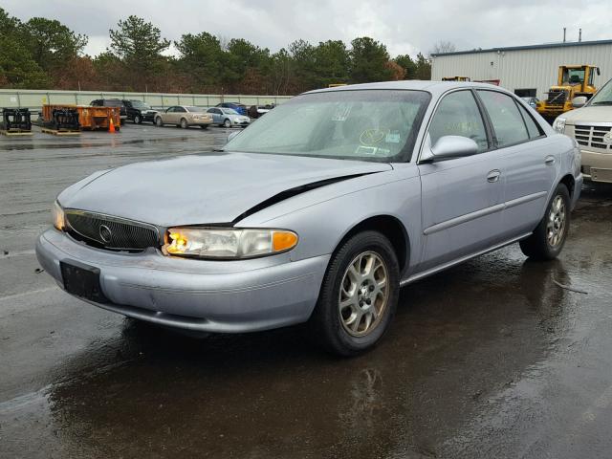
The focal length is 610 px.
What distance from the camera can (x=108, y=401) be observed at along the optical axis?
3057mm

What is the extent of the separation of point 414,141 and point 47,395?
103 inches

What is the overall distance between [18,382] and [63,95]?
49.7m

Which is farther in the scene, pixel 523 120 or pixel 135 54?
pixel 135 54

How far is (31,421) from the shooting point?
2867mm

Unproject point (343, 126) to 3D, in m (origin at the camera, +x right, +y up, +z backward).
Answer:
(0.27, 0.72, -4.25)

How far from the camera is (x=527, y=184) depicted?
4.88m

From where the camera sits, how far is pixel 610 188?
10602 millimetres

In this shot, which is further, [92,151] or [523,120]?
[92,151]

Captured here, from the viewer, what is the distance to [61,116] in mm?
29734

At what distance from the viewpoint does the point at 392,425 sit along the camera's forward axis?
2.85 meters

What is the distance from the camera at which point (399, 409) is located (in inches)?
118

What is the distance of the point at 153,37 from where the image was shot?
71.6 meters

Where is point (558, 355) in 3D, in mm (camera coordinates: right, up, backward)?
(1521, -756, -3641)

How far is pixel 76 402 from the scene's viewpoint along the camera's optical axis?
3.05 metres

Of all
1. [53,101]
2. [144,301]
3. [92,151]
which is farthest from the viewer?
[53,101]

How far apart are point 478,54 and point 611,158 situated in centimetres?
4839

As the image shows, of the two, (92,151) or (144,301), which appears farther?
(92,151)

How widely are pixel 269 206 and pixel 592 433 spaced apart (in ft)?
6.13

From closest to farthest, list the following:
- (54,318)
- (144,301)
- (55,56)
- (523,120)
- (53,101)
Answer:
(144,301), (54,318), (523,120), (53,101), (55,56)

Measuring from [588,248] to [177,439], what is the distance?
508 cm

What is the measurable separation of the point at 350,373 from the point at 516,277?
246cm

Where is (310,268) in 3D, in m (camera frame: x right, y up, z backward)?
(0.02, -0.20, -3.11)
